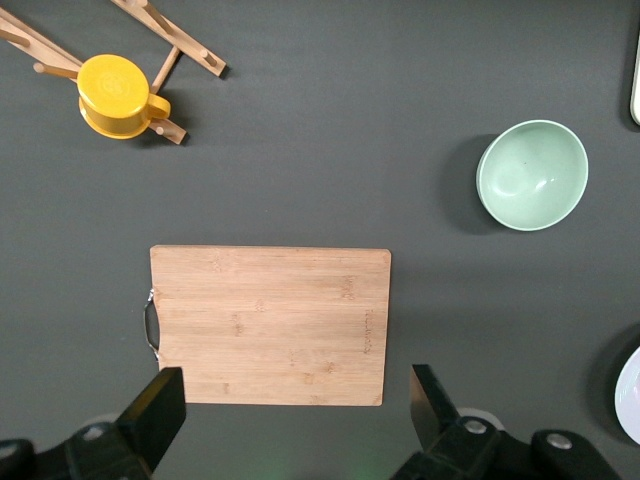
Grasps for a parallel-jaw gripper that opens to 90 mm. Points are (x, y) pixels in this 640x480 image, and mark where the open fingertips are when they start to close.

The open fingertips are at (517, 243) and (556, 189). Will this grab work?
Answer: No

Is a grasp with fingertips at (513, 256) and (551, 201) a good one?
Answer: No

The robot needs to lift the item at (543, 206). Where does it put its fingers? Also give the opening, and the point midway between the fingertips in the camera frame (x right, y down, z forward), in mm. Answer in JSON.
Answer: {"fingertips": [[523, 162], [530, 113]], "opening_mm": 61, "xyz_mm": [259, -134, 489]}

